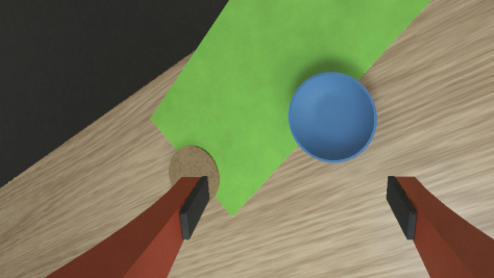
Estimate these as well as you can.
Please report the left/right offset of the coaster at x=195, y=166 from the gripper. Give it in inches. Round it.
Should be 6 inches to the left.
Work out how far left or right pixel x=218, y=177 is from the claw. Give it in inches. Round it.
About 4 inches to the left.
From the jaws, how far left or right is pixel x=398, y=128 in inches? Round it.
Roughly 5 inches to the right.
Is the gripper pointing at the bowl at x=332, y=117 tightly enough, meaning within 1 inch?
No.
